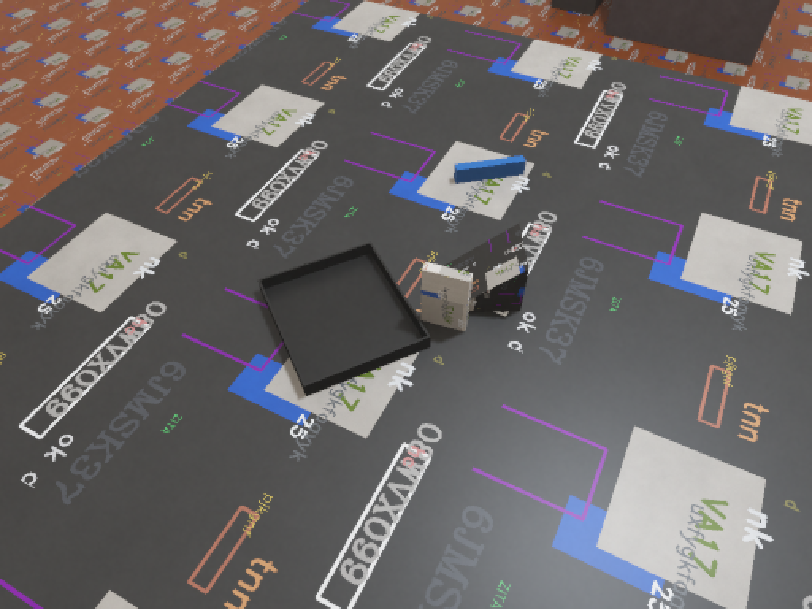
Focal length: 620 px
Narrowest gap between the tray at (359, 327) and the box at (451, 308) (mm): 6 millimetres
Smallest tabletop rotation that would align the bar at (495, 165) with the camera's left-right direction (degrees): 11°
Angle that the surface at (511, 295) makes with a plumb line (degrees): 0°
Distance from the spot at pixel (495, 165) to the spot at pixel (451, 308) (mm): 226 millimetres
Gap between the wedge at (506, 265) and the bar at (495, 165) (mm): 131 millimetres
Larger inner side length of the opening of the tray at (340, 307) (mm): 130 millimetres
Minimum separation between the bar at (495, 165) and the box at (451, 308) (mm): 194 millimetres
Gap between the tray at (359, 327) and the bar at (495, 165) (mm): 143 millimetres
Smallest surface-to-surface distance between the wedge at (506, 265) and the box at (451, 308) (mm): 5 millimetres
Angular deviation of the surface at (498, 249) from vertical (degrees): 51°
